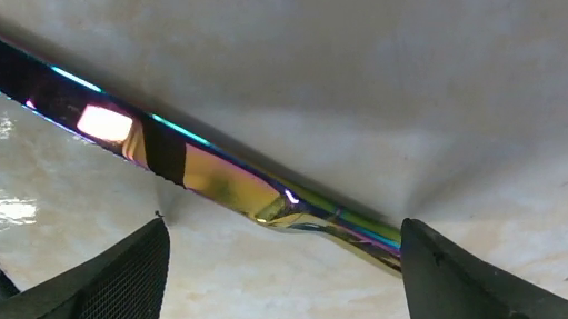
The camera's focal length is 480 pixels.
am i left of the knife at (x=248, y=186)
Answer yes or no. no
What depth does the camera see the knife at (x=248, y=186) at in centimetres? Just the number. 13.7
